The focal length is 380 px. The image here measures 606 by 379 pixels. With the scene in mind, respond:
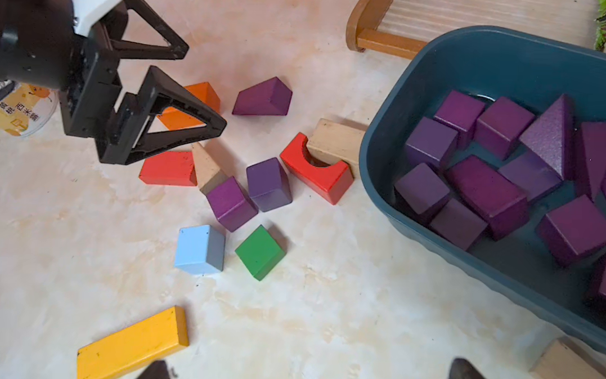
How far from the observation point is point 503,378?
0.812ft

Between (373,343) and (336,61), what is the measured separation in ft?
0.852

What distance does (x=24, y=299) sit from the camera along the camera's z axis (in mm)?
375

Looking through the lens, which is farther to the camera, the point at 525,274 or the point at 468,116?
the point at 468,116

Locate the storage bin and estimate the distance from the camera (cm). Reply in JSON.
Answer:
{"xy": [580, 76], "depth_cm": 26.3}

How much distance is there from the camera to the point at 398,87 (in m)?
0.281

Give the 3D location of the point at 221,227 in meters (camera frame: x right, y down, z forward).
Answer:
(-0.074, 0.031, 0.349)

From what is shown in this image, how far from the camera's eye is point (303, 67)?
405 mm

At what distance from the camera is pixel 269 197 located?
323 millimetres

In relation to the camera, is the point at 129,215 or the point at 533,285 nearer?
the point at 533,285

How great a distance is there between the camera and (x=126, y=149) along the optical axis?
243mm

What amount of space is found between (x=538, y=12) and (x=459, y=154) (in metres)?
0.166

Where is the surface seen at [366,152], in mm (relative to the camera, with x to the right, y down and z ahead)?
(45, -25, 265)

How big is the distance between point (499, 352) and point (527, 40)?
202 mm

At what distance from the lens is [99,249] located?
37.6 centimetres

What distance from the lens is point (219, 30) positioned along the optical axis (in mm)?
470

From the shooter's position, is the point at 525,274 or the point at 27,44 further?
the point at 525,274

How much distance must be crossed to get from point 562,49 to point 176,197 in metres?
0.342
